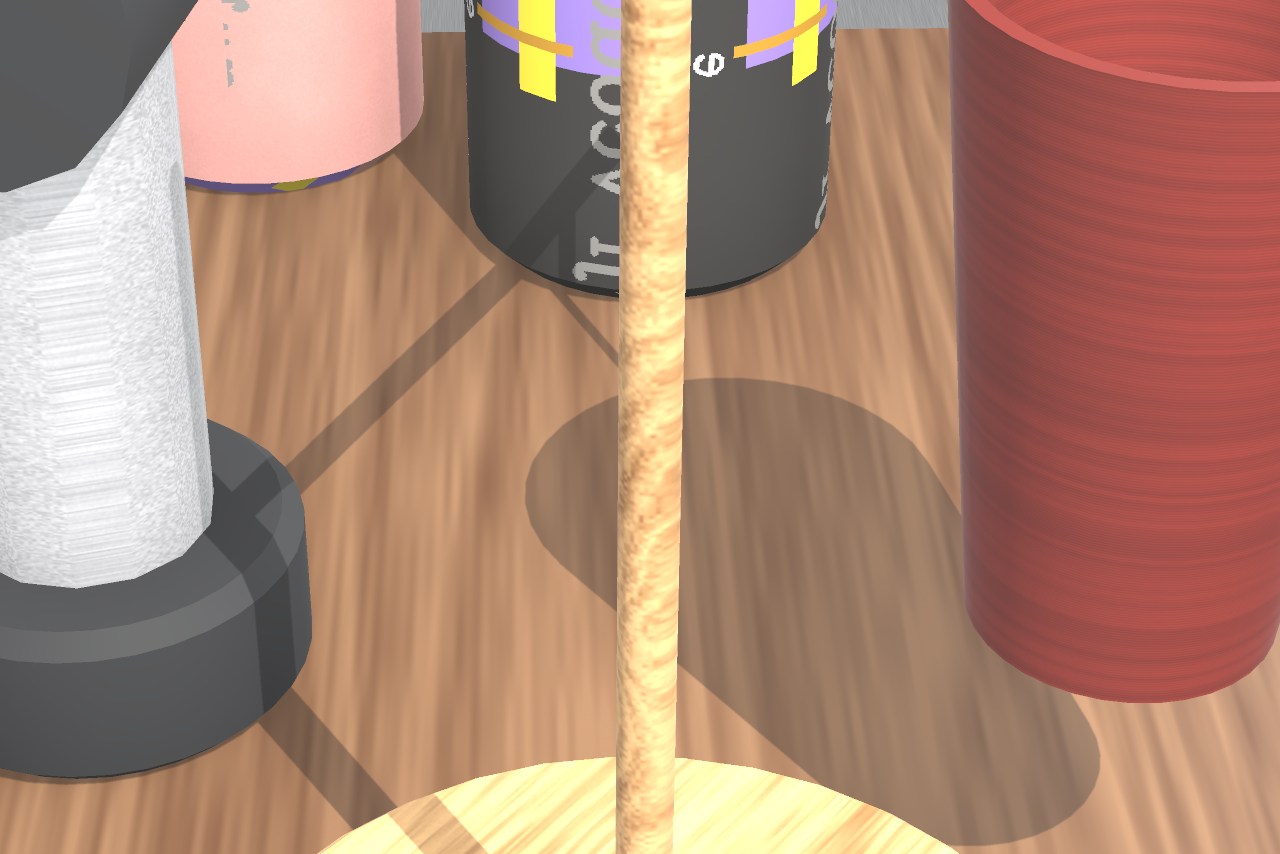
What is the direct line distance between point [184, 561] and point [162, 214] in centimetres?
7.1 cm
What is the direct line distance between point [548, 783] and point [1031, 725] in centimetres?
9.9 cm
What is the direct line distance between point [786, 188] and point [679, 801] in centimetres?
20.1 cm
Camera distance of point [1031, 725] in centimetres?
54.5 cm
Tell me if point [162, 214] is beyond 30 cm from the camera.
yes
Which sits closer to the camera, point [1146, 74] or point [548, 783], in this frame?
point [1146, 74]
